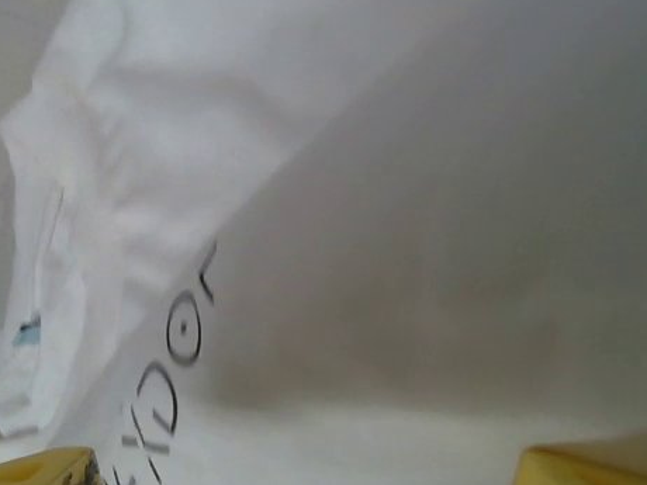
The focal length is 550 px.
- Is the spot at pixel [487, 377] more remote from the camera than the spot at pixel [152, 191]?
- no
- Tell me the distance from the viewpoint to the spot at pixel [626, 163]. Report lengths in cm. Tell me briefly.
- Estimated at 8.9 cm.
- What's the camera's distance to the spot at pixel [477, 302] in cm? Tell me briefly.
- Looks like 10.3 cm.
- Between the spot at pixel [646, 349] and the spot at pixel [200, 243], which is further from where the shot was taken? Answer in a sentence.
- The spot at pixel [200, 243] is more distant.
